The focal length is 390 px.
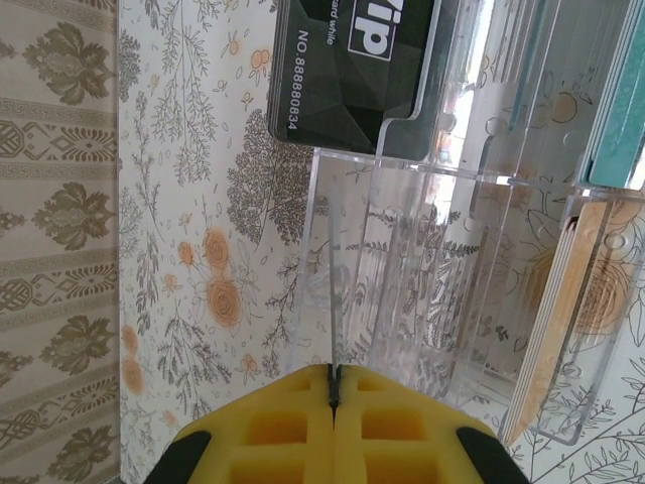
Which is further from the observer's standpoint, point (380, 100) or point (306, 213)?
point (306, 213)

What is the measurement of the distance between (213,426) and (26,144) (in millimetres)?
387

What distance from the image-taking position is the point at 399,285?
223 mm

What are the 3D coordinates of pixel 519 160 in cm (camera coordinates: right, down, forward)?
(8.9, -3.8, 18.0)

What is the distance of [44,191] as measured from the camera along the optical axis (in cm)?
36.2

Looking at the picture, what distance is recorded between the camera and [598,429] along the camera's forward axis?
176 mm

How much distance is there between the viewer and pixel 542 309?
182 millimetres

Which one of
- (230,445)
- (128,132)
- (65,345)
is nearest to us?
(230,445)

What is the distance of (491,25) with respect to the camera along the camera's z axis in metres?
0.180

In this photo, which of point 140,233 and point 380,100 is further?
point 140,233

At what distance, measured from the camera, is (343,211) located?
23.6 cm

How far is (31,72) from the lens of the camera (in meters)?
0.333

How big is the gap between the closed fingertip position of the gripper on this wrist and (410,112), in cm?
8.3

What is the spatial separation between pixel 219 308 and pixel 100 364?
237 millimetres

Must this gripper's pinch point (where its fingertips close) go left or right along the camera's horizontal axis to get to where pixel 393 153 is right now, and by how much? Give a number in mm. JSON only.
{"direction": "right", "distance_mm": 19}

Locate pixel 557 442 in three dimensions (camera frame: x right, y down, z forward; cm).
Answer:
(11.1, 9.5, 18.6)

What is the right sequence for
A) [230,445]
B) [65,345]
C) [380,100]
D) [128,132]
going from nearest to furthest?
[230,445] < [380,100] < [128,132] < [65,345]

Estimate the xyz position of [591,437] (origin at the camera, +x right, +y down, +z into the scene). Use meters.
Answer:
(0.121, 0.089, 0.178)

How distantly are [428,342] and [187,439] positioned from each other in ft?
0.575

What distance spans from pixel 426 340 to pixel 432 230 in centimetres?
6.1

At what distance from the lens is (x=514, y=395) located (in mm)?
194

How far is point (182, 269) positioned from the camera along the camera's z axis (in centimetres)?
33.6

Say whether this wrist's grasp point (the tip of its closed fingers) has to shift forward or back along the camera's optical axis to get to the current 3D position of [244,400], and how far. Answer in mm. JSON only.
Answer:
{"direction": "back", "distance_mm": 20}

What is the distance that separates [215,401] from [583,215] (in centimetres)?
30.3

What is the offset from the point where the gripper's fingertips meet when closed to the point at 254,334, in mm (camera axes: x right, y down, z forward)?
(-56, 34, 201)

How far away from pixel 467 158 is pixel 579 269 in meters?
0.071
